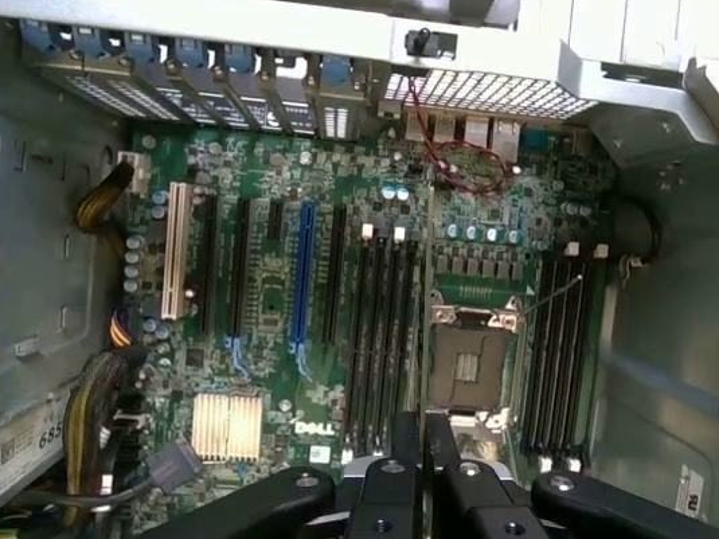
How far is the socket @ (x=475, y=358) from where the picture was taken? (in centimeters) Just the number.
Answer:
35.7
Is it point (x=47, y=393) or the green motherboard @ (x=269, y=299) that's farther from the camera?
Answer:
green motherboard @ (x=269, y=299)
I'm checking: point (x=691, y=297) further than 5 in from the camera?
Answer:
yes
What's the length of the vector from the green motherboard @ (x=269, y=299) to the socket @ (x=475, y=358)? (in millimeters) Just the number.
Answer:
144
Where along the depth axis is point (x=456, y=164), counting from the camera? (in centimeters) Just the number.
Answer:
34.6
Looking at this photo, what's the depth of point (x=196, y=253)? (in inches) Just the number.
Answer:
13.5
